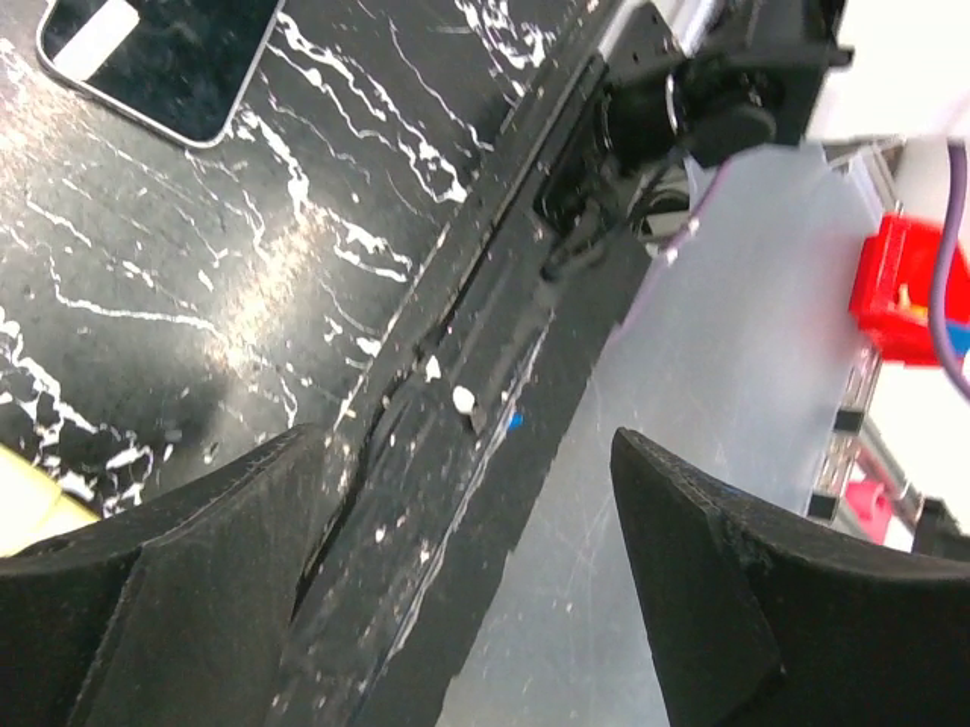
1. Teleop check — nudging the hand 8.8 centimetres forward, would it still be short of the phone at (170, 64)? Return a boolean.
true
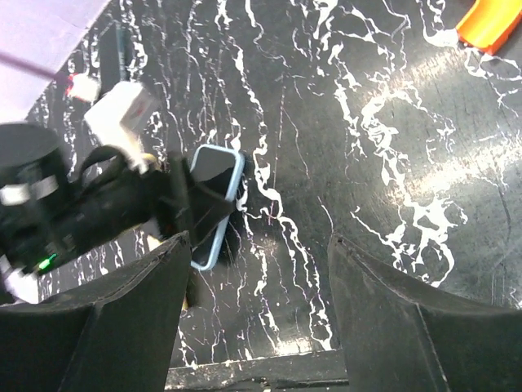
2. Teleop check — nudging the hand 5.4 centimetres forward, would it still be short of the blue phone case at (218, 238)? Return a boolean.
true
